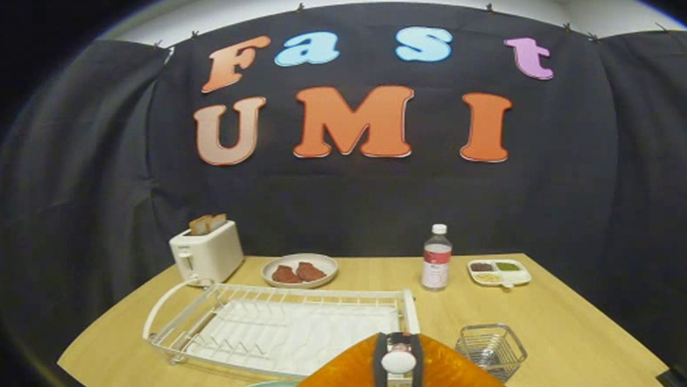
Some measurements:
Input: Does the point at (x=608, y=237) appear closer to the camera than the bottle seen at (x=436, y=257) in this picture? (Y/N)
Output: N
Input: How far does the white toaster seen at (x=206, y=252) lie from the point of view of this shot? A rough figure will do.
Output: 25 inches
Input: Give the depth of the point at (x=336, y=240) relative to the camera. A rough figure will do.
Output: 35 inches
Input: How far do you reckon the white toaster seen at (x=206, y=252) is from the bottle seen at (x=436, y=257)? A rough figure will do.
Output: 21 inches
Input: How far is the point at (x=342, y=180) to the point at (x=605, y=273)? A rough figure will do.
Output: 40 inches
